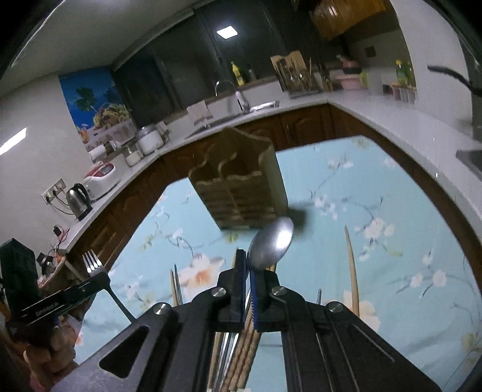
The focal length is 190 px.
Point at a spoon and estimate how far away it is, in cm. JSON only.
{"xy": [270, 244], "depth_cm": 10.2}
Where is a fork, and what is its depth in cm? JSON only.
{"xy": [94, 267], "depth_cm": 17.3}
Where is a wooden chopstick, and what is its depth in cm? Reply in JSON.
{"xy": [355, 301], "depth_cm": 17.6}
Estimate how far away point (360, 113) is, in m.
0.549
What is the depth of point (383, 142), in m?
0.428
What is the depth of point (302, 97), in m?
1.301
